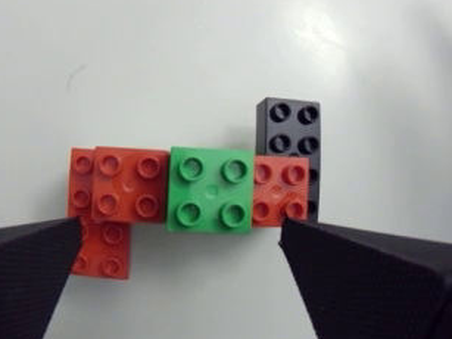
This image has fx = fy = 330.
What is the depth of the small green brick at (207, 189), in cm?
12.2
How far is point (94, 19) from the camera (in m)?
0.224
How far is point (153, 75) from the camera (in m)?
0.221
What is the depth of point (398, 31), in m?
0.239
